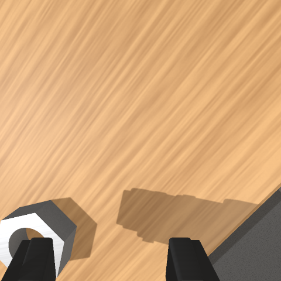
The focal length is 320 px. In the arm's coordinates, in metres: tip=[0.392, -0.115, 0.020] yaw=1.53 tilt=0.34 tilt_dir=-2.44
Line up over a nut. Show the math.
Nut: pixel (41, 222)
Going straight down, the gripper lands at: (128, 219)
Error right in the picture ≈ -0.037 m
Error up in the picture ≈ 0.002 m
Picture right, in the arm's axes = (cos(yaw), sin(yaw)) = (cos(1.53), sin(1.53)) = (0.041, 0.999)
Picture up, in the arm's axes = (-sin(yaw), cos(yaw)) = (-0.999, 0.041)
Move = error right * picture right + error up * picture up = -0.037 * (0.041, 0.999) + 0.002 * (-0.999, 0.041) = (-0.004, -0.037) m
Target = tip + move = (0.392, -0.115) + (-0.004, -0.037) = (0.388, -0.152) m
Length of the move = sqrt((-0.004)^2 + (-0.037)^2) = 0.037 m
Lined up before moving (within 0.02 m)? 0.037 >= 0.02, so no
